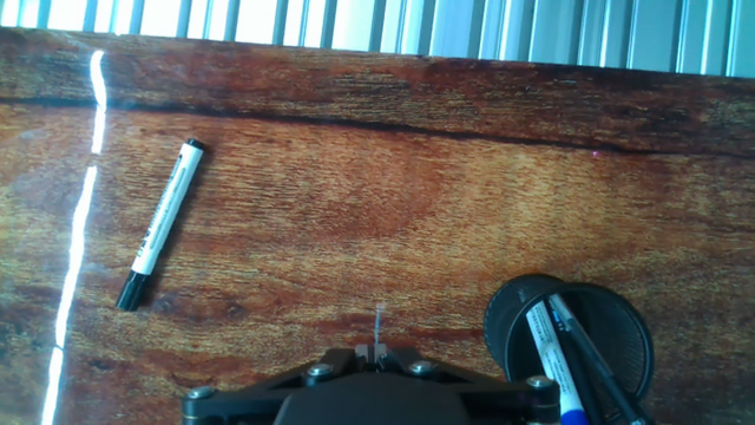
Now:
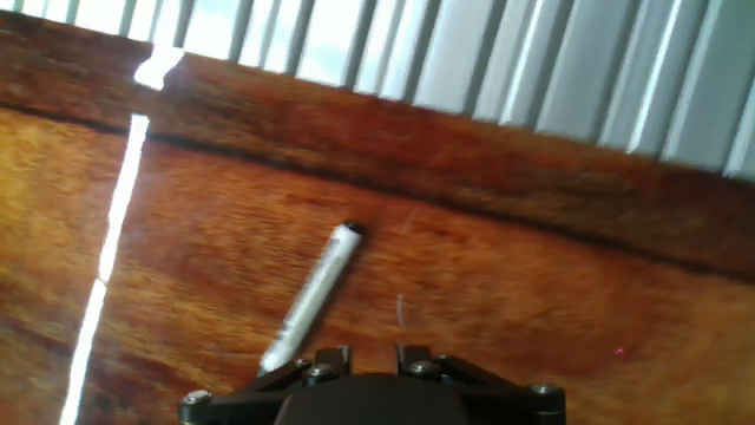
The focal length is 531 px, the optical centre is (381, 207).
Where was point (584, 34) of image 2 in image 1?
out of view
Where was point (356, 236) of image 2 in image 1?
[198, 152]
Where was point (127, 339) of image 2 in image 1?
[19, 272]
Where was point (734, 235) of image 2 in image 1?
[486, 106]
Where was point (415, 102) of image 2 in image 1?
[234, 42]
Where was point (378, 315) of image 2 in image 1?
[226, 216]
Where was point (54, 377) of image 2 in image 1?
out of view
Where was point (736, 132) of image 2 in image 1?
[475, 30]
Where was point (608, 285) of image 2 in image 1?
[401, 160]
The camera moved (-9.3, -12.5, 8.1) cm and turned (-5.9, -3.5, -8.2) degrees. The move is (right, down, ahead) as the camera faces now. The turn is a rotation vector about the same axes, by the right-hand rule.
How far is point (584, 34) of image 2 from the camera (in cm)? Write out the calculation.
Match in image 1: out of view, so can't triangulate
Depth ~ 33.3 cm
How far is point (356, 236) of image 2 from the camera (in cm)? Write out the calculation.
Match in image 1: (198, 152)
Lens distortion: small
Without the rotation = (198, 152) rotated by (5.9, 3.5, 8.2) degrees = (244, 74)
Parallax in y = 74 - 236 = -162 px
Pixels from centre = 74 - 207 = -133 px
Depth = (focal length * move down - pixels from centre * move ahead) / parallax = (531 * (-12.5) - (-133) * 8.1) / (-162) = (-6637.5 - (-1077.3)) / (-162) = -5560.2 / (-162) = 34.3 cm
